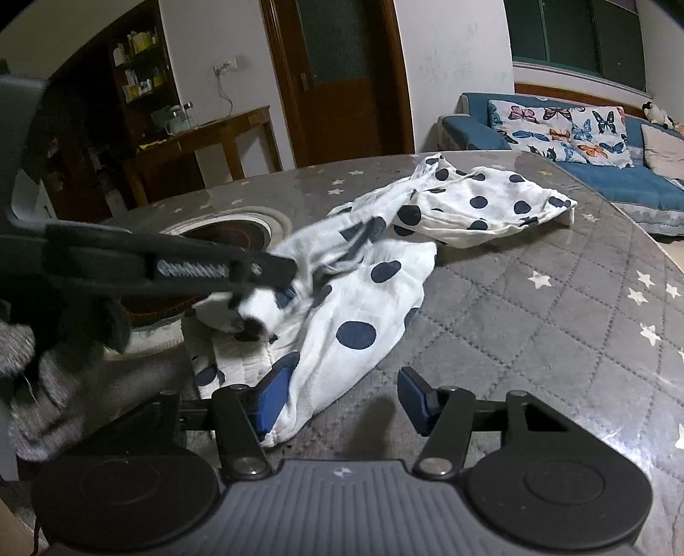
Where along the depth axis is the spot at (566, 187), counting from the camera? A rough figure will do. Use a full sentence. Answer: Relative to the camera, the spot at (566, 187) sits at a depth of 38 centimetres.
Would you say the spot at (463, 62) or the spot at (431, 353) is farther from the camera? Use a full sentence. Answer: Between the spot at (463, 62) and the spot at (431, 353), the greater distance from the camera belongs to the spot at (463, 62).
Could you figure out which of the spot at (208, 129) and the spot at (589, 187) is farther away? Use a full sentence. Answer: Depth comparison of the spot at (208, 129) and the spot at (589, 187): the farther is the spot at (208, 129).
What is the distance between the camera and the spot at (456, 51)? A rough figure will do. Use a full sentence. Answer: From where the picture was taken, the spot at (456, 51) is about 154 centimetres away.
In this picture, how far from the camera is the spot at (157, 384)? A rough figure will do. Use a full sentence. Answer: In this image, the depth of the spot at (157, 384) is roughly 21 centimetres.
